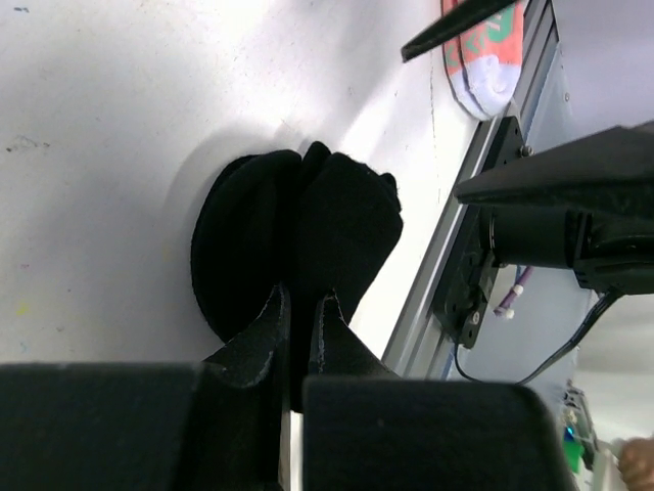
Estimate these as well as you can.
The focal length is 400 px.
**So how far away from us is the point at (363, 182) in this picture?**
15.0 centimetres

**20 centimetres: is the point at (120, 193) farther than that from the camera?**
No

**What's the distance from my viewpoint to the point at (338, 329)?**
10.0 centimetres

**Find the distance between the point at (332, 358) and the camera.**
8.2 centimetres

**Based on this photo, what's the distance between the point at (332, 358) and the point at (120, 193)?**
8.7 centimetres

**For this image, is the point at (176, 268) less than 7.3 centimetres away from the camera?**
No

